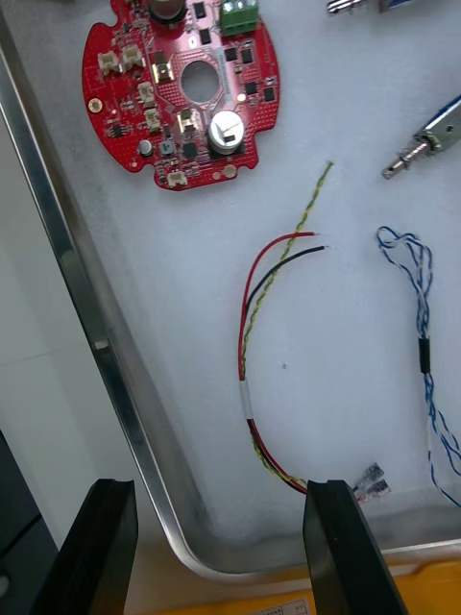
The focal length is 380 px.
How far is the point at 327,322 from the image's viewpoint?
205 millimetres

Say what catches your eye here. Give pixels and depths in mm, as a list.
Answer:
- filled shiny metal tray [78, 288]: 186 mm

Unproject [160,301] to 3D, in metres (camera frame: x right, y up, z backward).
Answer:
(-0.034, 0.003, -0.208)

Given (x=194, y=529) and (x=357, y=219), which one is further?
(x=194, y=529)

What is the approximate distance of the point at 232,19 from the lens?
16.4 cm

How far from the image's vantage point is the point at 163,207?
195 millimetres

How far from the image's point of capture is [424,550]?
20.4 centimetres

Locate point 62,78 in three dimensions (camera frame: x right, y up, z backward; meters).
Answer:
(-0.077, 0.111, -0.182)

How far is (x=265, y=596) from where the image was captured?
0.26 m

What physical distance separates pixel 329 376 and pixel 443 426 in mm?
71

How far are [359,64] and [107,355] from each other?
0.18 m

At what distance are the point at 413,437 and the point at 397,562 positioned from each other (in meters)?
0.07

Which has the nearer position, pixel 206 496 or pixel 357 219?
pixel 357 219

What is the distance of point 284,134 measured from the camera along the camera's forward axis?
183 mm

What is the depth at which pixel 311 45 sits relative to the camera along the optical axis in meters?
0.17

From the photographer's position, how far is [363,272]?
19.7 cm

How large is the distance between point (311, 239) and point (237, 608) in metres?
0.26

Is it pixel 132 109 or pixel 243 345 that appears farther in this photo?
pixel 243 345
